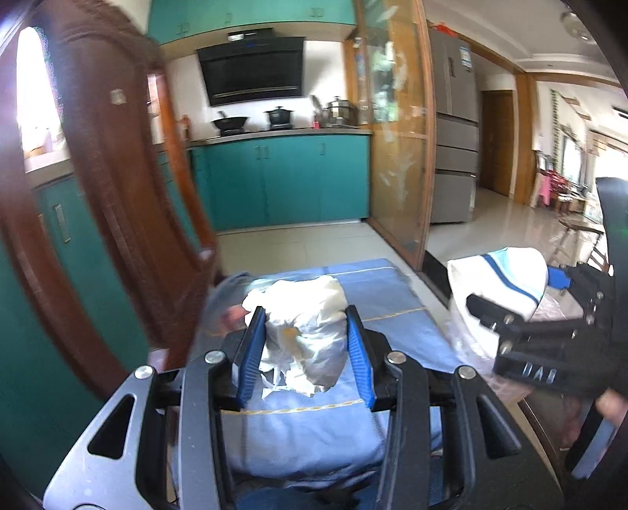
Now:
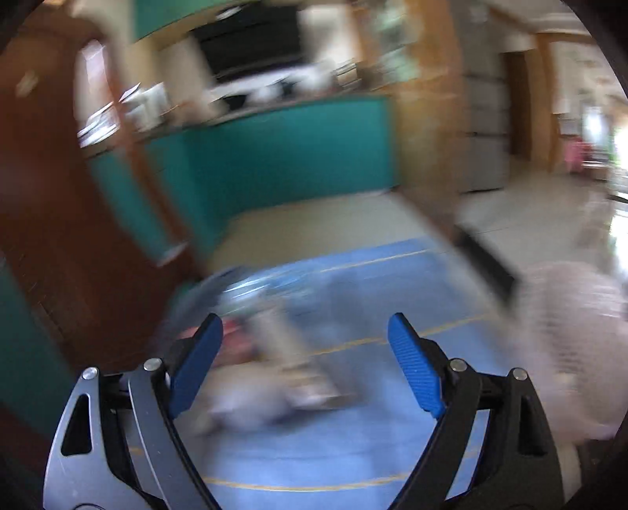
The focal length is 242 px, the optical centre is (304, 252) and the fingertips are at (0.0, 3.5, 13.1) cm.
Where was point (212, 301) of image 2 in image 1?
[230, 295]
